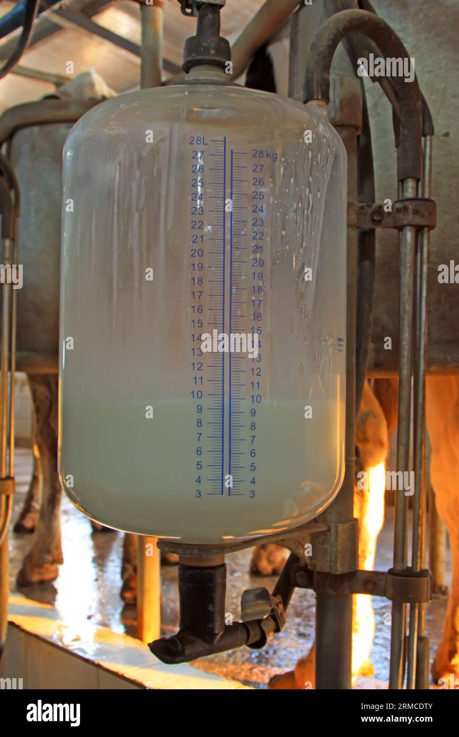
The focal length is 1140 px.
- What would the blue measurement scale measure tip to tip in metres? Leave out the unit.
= 0.33
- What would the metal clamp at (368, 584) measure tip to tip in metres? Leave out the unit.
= 0.16
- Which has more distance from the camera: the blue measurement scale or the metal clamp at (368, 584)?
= metal clamp
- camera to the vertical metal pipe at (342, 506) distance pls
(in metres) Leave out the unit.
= 1.30
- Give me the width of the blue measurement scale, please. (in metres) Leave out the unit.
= 0.07
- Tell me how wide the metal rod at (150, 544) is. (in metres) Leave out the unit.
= 0.03
